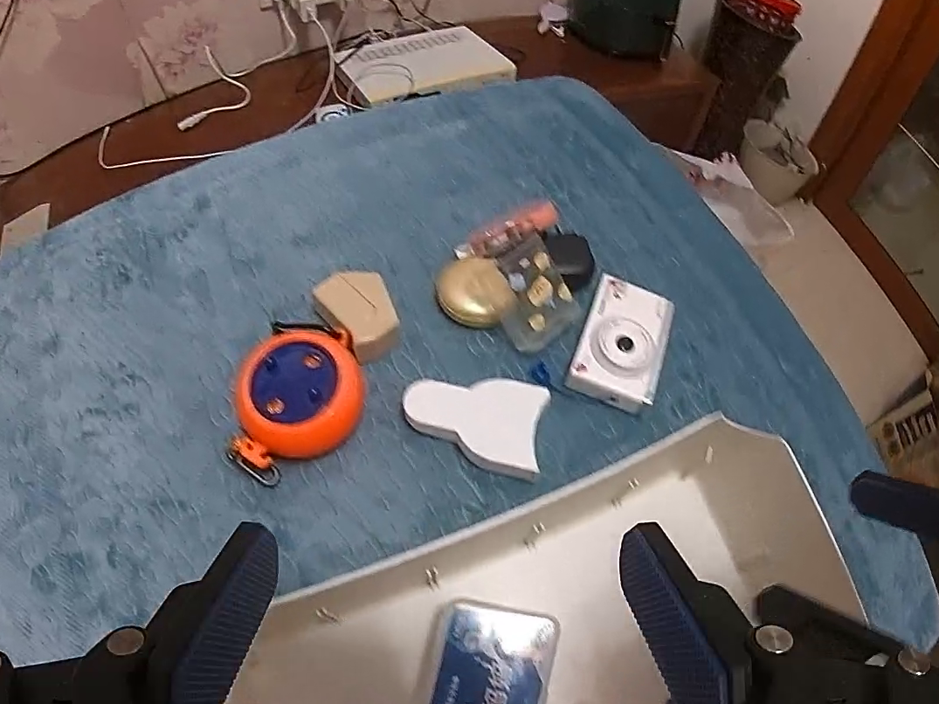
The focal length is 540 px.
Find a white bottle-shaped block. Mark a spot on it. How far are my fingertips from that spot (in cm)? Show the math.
Where the fingertips would meet: pixel (443, 529), depth ≈ 13.1 cm
White bottle-shaped block: pixel (478, 422), depth ≈ 30.7 cm
Forward = object depth − fingertip depth = 30.7 − 13.1 = 17.6 cm
Right of the fingertips ≈ 1.9 cm
Down from the fingertips ≈ -1.6 cm
Distance = √(forward² + right² + down²) = √(17.6² + 1.9² + (-1.6)²) = 17.8 cm
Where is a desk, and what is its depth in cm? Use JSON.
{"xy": [109, 348], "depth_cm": 34.0}
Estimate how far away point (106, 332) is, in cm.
34.5
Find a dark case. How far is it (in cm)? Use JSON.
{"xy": [570, 254], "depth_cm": 36.0}
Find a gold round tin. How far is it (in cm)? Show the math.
Position in the image: (475, 294)
Edge pixels: (453, 261), (495, 327)
Apparent size = √((495 − 453)² + (327 − 261)²) = 78 px
Physical size ≈ 5.4 cm
Distance = focal length × physical size ÷ apparent size = 540 × 5.4 ÷ 78 = 37.4 cm
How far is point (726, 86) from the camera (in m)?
1.13
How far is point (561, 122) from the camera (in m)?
0.46
